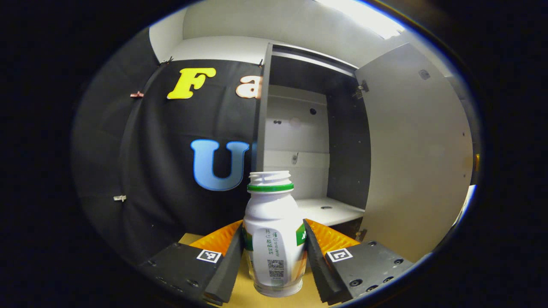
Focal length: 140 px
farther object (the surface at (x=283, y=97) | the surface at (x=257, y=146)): The surface at (x=283, y=97)
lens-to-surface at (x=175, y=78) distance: 61.0 cm
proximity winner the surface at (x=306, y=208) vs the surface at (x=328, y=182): The surface at (x=306, y=208)
